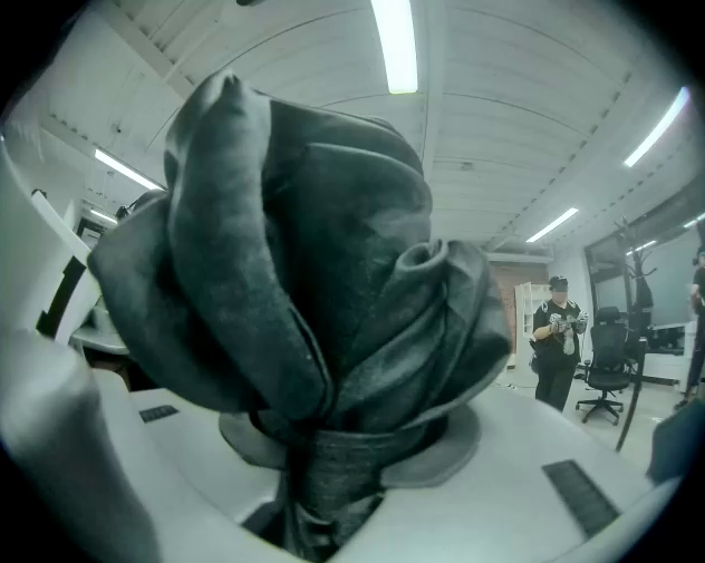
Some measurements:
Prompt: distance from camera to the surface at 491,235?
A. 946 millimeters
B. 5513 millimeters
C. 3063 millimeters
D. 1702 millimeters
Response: C

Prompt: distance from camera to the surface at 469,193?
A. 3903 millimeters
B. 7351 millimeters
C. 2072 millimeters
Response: C

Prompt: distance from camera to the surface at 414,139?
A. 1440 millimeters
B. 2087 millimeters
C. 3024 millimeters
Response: A

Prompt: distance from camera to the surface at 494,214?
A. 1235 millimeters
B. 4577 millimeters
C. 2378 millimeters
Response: C

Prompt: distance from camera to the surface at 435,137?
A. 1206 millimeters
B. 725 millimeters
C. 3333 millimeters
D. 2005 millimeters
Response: A

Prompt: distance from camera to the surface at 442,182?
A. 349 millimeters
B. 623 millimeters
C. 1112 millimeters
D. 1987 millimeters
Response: D

